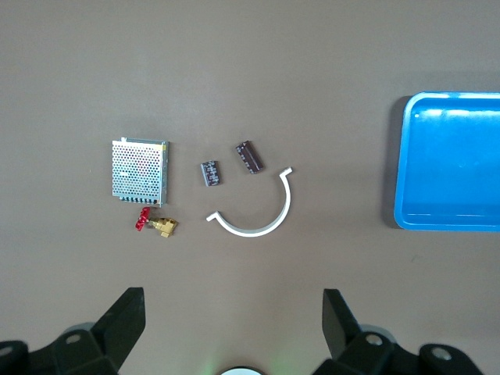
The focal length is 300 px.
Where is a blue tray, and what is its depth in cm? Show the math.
Position in the image: (448, 175)
Edge pixels: (447, 92), (447, 230)
Size in pixels = 230 − 92 = 138 px
Real size ≈ 26.3 cm
Depth = focal length × real size / size in pixels = 300 × 26.3 / 138 = 57.2 cm
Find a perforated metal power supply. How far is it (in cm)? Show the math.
Position in the image: (139, 159)
Edge pixels: (138, 202), (140, 139)
Size in pixels = √((140 − 138)² + (202 − 139)²) = 63 px
Real size ≈ 12.5 cm
Depth = focal length × real size / size in pixels = 300 × 12.5 / 63 = 59.5 cm
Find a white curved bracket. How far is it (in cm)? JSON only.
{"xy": [259, 232], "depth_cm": 62.0}
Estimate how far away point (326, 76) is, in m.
0.579
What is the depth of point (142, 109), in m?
0.603
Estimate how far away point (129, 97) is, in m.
0.599
